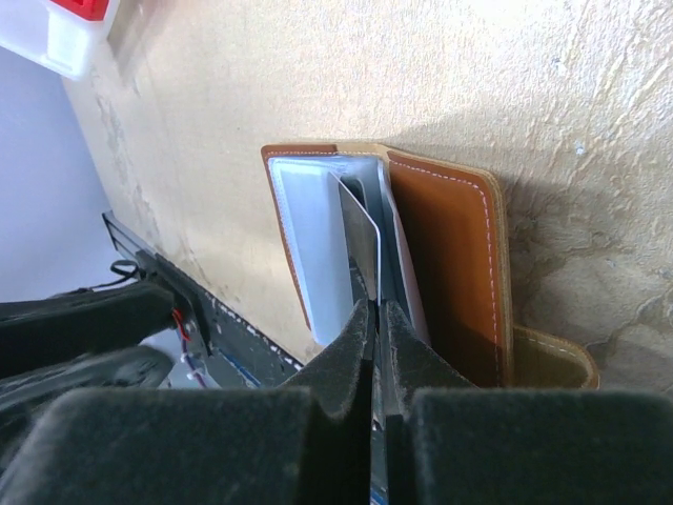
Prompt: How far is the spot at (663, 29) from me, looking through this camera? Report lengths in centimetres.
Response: about 8.2cm

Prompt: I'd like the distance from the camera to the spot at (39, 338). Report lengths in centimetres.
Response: about 17.6cm

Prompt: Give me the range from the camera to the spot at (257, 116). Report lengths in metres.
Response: about 0.231m

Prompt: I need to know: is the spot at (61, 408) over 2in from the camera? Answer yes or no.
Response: no

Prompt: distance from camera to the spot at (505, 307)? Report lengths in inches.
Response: about 4.7in

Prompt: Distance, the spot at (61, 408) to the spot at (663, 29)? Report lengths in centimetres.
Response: about 11.0cm

